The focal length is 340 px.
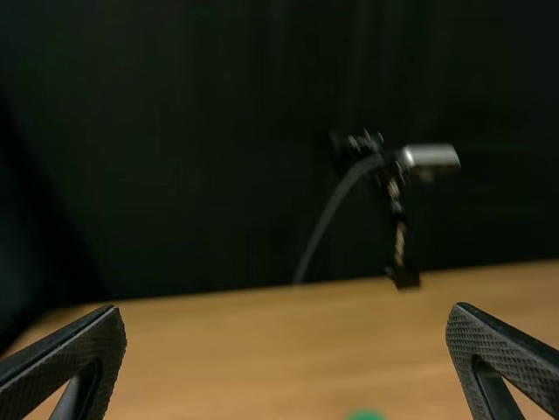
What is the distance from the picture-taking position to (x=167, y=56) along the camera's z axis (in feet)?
1.935

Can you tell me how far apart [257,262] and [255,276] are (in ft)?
0.107

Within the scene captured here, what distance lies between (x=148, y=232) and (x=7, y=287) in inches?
9.63

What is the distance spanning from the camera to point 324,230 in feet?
2.523

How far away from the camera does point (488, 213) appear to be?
795mm

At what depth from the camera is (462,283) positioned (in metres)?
0.664

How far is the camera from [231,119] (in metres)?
0.649

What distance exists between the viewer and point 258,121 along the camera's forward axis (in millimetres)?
661

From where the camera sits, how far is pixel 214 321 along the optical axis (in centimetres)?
59.3

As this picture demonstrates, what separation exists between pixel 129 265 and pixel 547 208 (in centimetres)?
95.2

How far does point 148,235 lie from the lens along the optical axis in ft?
2.277

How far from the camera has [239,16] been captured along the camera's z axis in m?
0.585

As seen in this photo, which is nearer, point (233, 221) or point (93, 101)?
point (93, 101)

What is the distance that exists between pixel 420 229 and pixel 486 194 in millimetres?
168

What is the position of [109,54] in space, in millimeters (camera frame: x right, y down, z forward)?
(-295, -262, 577)

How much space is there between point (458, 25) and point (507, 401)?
2.481ft

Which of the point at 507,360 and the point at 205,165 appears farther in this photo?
the point at 205,165

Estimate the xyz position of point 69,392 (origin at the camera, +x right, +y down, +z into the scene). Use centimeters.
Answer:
(-4.1, 3.5, 6.4)

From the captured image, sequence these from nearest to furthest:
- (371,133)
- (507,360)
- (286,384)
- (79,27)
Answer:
(507,360) < (286,384) < (79,27) < (371,133)

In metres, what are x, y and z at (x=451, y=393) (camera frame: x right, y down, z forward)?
(0.215, 0.236, 0.431)

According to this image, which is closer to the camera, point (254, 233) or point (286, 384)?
point (286, 384)

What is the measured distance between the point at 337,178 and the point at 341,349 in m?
0.355

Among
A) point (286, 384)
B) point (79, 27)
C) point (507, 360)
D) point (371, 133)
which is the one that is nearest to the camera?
point (507, 360)
